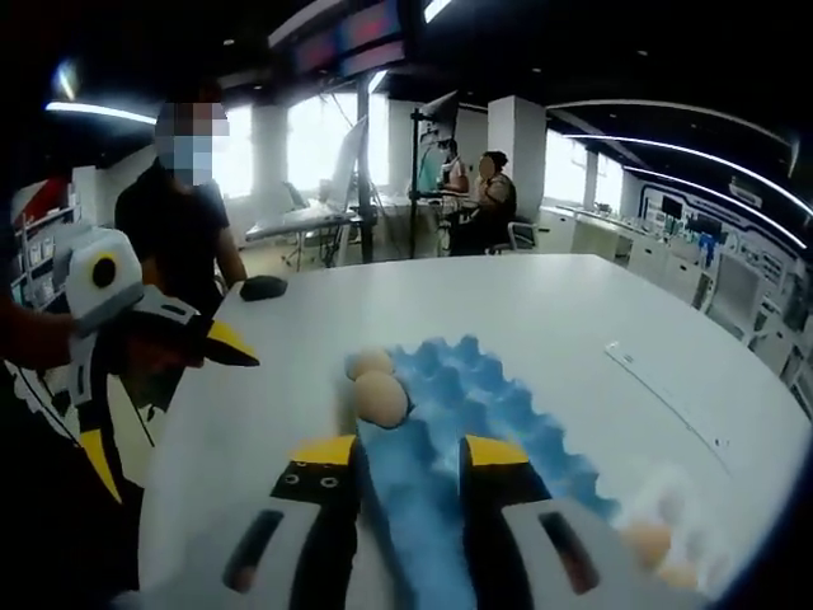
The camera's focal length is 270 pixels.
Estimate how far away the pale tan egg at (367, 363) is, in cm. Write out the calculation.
Real size ≈ 3.6 cm
Edges: (351, 366), (391, 360)
Size in pixels = √((391 − 351)² + (366 − 360)²) = 40 px
Distance from the camera = focal length × real size / size in pixels = 270 × 3.6 / 40 = 24.3 cm
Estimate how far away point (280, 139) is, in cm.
322.0
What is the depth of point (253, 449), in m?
0.182
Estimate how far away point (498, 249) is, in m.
2.056
